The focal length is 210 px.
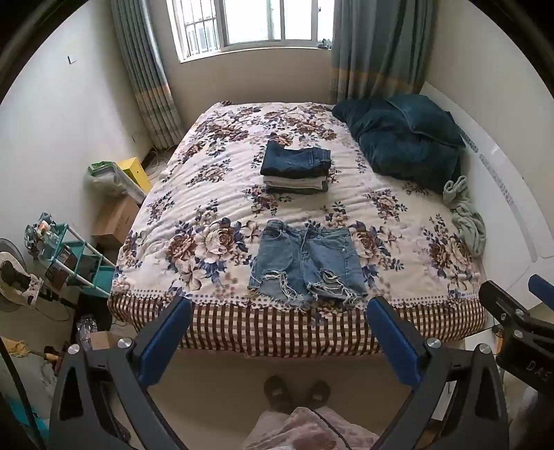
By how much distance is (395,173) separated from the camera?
41.45 inches

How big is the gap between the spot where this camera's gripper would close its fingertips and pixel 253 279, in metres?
0.659

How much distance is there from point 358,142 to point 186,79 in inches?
69.92

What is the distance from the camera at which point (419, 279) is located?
747mm

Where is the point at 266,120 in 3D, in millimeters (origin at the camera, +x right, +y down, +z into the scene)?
(-85, -859, 1425)

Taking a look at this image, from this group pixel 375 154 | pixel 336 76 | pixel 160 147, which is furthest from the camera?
pixel 160 147

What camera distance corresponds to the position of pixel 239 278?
0.784 m

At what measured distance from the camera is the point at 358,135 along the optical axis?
1208mm

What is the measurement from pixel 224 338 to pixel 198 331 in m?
0.103

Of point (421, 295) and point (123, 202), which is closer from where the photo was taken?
point (421, 295)

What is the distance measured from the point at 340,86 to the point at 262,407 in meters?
2.429

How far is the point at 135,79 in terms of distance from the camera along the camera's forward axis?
4.358 ft

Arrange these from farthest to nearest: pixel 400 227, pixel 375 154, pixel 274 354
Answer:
pixel 375 154
pixel 400 227
pixel 274 354

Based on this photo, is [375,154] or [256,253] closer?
[256,253]

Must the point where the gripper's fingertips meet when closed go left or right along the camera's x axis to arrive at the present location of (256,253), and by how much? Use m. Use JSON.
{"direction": "left", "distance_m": 0.088}

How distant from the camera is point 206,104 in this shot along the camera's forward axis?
72.17 inches

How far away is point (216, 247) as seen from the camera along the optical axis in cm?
86.6

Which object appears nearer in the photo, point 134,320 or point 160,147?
point 134,320

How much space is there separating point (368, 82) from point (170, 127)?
2.093 meters

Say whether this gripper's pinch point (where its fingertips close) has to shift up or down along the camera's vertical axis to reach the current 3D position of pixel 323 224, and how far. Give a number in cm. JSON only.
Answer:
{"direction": "up", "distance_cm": 8.2}

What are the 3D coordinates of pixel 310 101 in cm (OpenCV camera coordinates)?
(31.8, -130.2, 175.4)

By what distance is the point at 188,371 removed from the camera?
0.969 metres

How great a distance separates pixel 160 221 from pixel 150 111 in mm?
1666

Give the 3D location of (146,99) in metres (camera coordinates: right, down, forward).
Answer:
(-1.373, -1.419, 1.564)

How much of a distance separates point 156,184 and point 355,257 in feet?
3.963

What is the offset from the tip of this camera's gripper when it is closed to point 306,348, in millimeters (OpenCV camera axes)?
(96, 352, 513)

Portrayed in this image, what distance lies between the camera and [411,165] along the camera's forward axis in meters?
0.964
